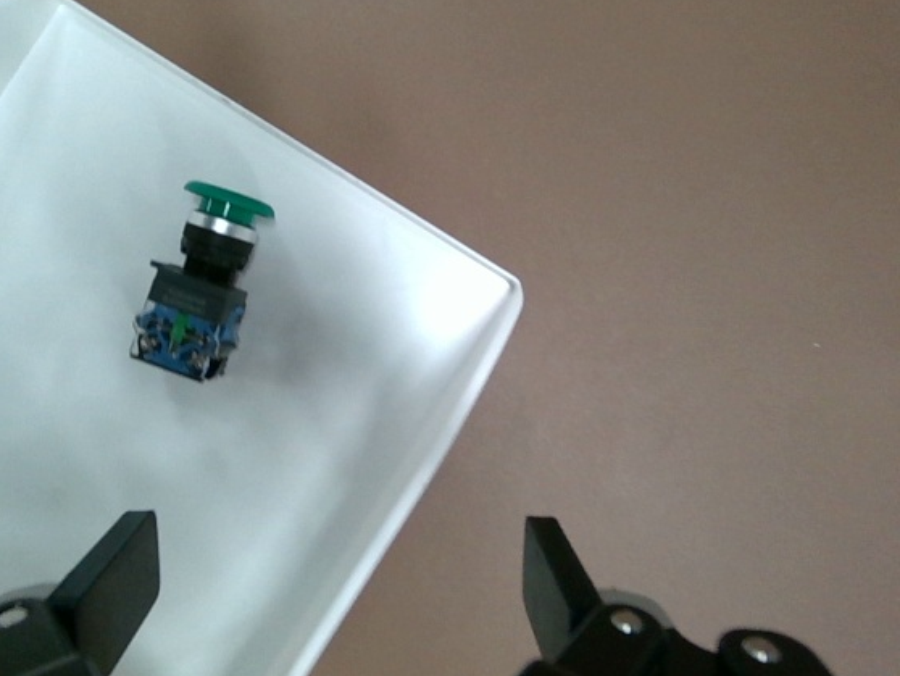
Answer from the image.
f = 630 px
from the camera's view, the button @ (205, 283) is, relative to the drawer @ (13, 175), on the right.
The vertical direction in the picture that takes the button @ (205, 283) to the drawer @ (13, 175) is up.
